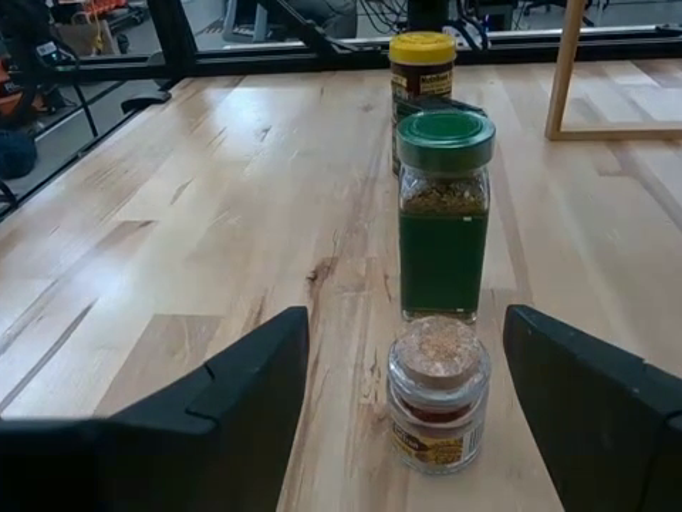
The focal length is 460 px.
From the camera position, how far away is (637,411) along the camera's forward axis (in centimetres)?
6.2

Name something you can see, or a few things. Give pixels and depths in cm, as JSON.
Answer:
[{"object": "tiny jar", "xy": [438, 391], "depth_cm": 16.6}]

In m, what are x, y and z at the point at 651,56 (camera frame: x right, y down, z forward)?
(0.416, -0.268, 0.592)

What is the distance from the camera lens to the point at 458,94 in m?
0.55

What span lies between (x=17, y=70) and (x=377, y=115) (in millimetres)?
640

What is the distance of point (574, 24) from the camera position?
1.193 feet

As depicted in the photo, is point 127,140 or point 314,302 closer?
point 314,302

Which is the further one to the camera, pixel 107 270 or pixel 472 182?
pixel 107 270

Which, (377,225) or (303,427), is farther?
(377,225)

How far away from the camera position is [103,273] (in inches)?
13.02

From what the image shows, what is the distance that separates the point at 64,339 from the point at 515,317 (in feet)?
0.90

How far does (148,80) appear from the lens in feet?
2.42

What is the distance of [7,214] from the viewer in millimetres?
411

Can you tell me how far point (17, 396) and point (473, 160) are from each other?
0.26 meters

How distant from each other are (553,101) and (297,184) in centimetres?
24.4

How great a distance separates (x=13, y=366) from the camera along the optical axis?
0.27 m

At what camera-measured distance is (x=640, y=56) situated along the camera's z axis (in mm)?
595

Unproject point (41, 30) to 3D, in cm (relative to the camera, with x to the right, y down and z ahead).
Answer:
(-48.0, -36.2, 76.0)
